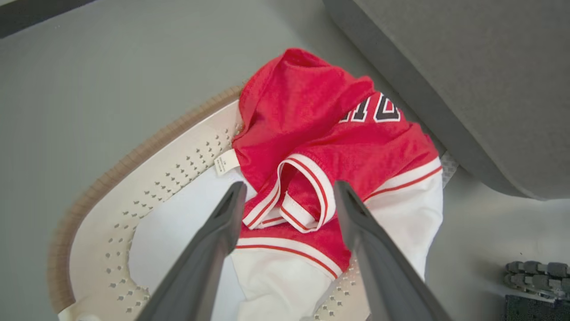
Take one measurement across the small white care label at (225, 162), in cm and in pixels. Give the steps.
True span ≈ 2.8 cm
Edges: (215, 167), (236, 157)
Span in pixels = √((236 − 215)² + (167 − 157)²) = 23 px
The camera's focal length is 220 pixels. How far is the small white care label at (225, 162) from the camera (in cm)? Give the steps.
Distance from the camera = focal length × true span ÷ span in pixels = 220 × 2.8 ÷ 23 = 26.8 cm
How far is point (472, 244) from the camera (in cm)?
40.1
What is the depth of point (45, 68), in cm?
30.5
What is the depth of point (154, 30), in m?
0.360
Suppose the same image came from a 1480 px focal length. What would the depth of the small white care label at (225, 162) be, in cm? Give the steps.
Distance from the camera = focal length × true span ÷ span in pixels = 1480 × 2.8 ÷ 23 = 180.2 cm
